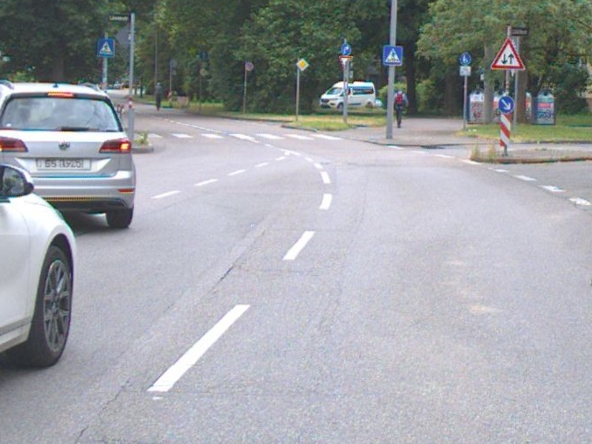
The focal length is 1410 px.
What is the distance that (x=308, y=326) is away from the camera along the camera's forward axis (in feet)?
31.9

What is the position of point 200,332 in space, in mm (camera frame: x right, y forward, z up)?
(-610, 9571, -683)

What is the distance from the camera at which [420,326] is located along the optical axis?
960 centimetres

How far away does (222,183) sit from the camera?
24.4 metres

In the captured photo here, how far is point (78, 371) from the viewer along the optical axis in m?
8.25

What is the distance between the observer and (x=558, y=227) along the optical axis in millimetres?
16843

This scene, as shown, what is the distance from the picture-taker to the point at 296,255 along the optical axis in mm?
13967

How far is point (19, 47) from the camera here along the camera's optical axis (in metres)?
56.1

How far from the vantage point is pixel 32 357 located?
7.87 m

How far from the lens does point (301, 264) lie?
1338cm
